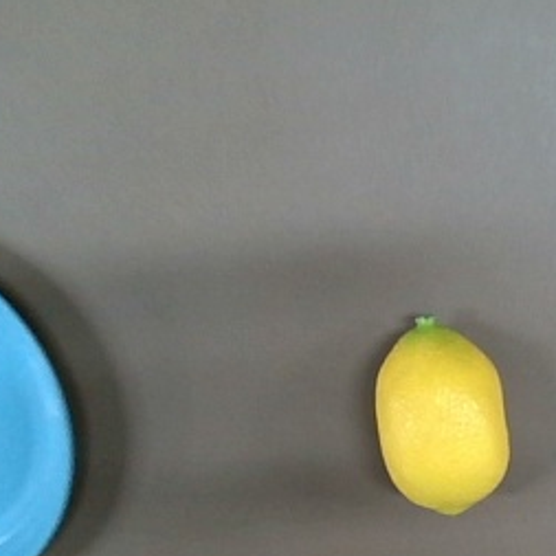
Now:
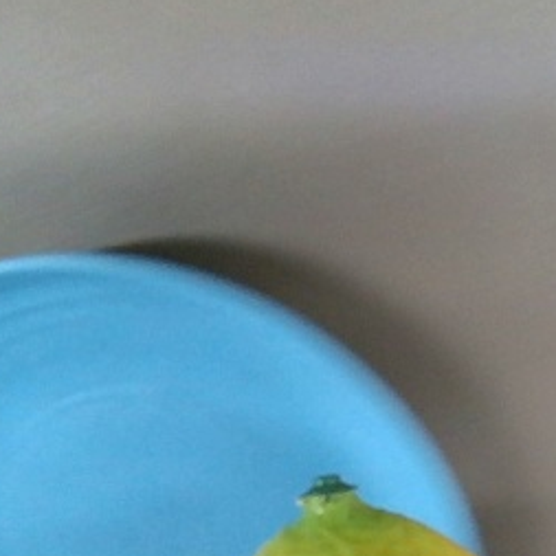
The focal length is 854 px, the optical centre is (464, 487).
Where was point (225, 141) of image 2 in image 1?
out of view
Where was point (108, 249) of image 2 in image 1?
out of view
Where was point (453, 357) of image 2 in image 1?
[65, 290]
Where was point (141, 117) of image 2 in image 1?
out of view
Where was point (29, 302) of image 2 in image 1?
out of view
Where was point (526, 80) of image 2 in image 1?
[90, 141]
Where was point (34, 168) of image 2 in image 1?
out of view
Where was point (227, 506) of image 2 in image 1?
out of view
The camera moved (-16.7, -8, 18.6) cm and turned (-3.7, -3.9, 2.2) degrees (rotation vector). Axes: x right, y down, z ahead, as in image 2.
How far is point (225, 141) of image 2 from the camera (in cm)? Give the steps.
In image 1: out of view, so can't triangulate
Depth: about 21.5 cm
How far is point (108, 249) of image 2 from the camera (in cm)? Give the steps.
In image 1: out of view, so can't triangulate
Depth: about 22.9 cm
